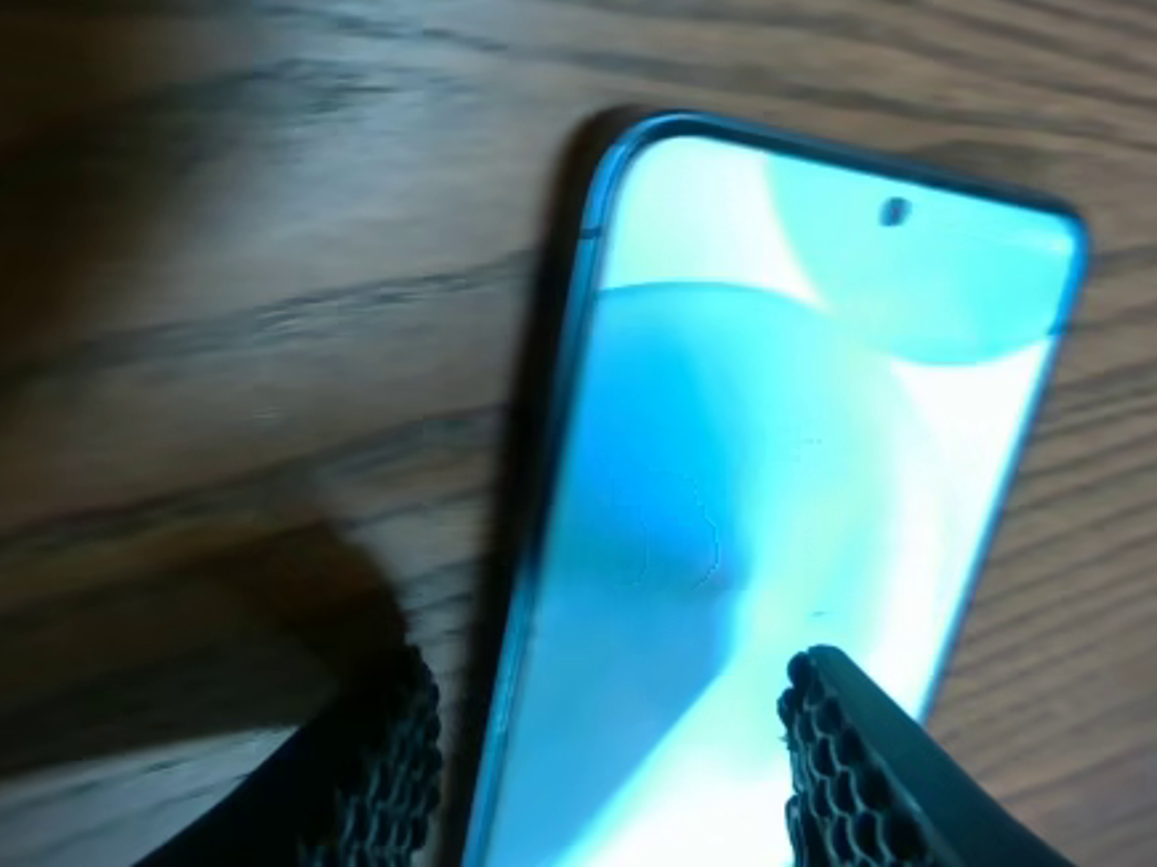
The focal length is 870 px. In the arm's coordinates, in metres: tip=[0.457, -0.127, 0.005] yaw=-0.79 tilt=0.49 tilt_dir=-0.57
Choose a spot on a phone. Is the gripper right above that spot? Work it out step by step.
Phone: pixel (820, 299)
Going straight down, the gripper lands at: (574, 678)
Gap right in the picture ≈ 0.028 m
Gap up in the picture ≈ 0.041 m
Picture right, in the arm's axes = (cos(yaw), sin(yaw)) = (cos(-0.79), sin(-0.79)) = (0.704, -0.710)
Picture up, in the arm's axes = (-sin(yaw), cos(yaw)) = (0.710, 0.704)
Move = gap right × picture right + gap up × picture up = 0.028 × (0.704, -0.710) + 0.041 × (0.710, 0.704) = (0.049, 0.009) m
New position = tip + move = (0.457, -0.127) + (0.049, 0.009) = (0.506, -0.118) m
Length of the move = √(0.049² + 0.009²) = 0.050 m
Lined up (within 0.02 m)? 0.050 ≥ 0.02, so no
